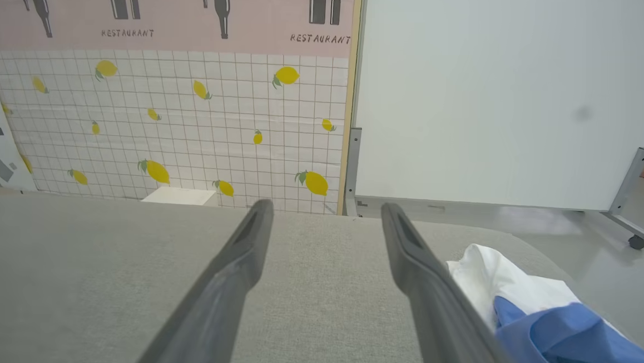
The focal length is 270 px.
Q1. Am I right that the grey floor located at (617, 261) is closer to the camera than the spot at pixel (216, 74), or not?
Options: Yes | No
A1. No

Q2. Calculate the distance from the grey floor located at (617, 261) to the white board panel located at (489, 95).
Options: 78 centimetres | 25 centimetres | 44 centimetres | 138 centimetres
A2. 78 centimetres

Q3. Now find how far the spot at pixel (216, 74) is from the spot at pixel (320, 93).
Options: 64 centimetres | 17 centimetres | 33 centimetres
A3. 33 centimetres

